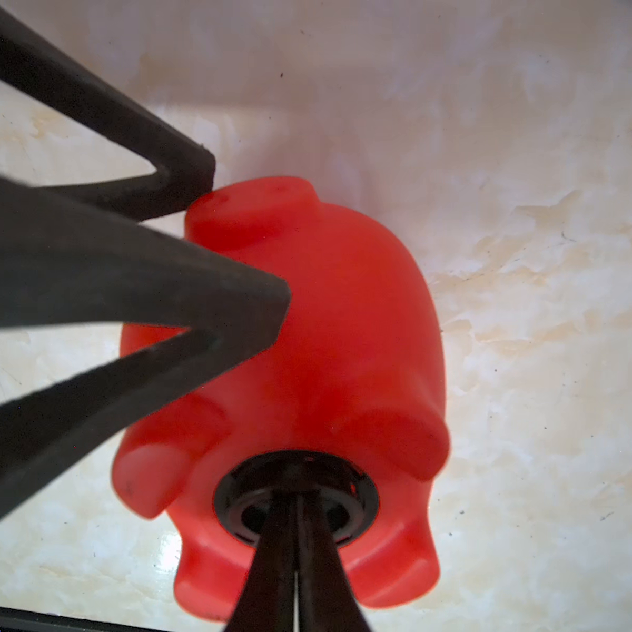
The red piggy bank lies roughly 40 millimeters from the fingertips.
